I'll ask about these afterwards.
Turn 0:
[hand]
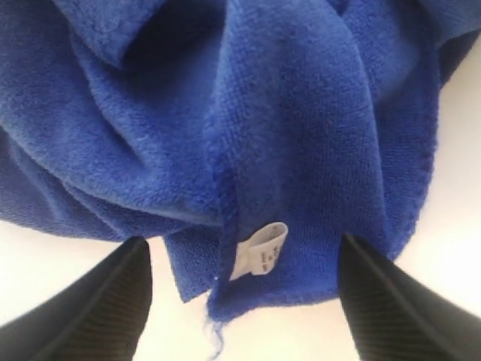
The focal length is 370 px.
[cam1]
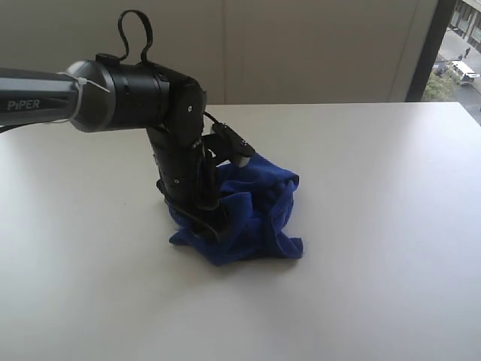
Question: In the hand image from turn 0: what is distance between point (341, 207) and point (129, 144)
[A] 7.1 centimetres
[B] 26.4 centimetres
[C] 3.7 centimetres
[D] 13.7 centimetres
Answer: A

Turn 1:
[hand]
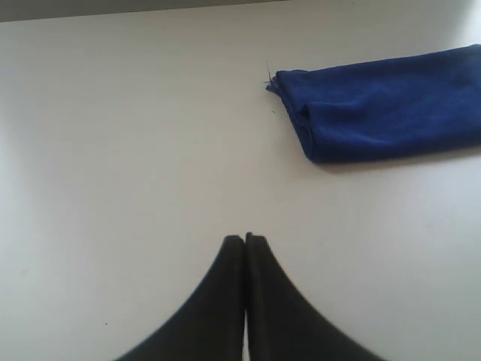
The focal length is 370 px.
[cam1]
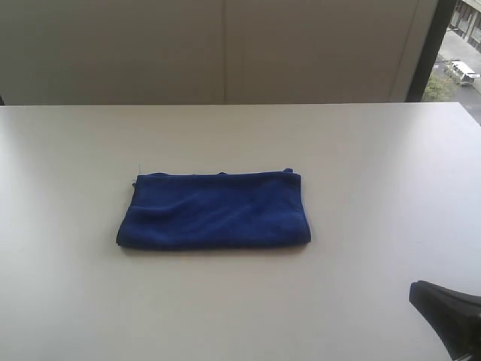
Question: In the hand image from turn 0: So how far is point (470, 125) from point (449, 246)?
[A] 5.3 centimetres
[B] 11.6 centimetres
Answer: A

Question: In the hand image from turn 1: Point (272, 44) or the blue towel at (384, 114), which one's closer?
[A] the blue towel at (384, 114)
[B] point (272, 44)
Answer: A

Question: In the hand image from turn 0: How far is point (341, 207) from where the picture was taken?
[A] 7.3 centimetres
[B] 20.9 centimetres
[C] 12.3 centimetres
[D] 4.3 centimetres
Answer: C

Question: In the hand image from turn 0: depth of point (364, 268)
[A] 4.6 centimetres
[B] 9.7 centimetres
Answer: B

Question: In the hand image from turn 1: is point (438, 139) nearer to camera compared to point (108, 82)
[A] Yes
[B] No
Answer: A

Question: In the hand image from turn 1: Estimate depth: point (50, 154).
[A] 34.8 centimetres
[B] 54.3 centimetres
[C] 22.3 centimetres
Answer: A

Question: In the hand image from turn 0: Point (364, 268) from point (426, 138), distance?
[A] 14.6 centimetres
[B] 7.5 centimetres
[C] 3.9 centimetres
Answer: B

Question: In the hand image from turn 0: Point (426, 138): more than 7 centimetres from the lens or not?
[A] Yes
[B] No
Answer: A

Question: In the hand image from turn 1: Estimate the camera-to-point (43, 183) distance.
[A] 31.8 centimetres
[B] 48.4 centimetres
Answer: A

